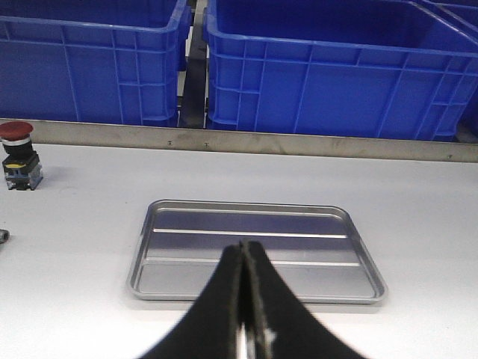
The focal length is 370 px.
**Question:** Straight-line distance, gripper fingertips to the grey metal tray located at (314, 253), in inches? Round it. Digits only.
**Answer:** 11

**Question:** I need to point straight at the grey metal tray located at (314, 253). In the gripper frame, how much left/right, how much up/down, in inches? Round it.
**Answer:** right: 3, down: 6

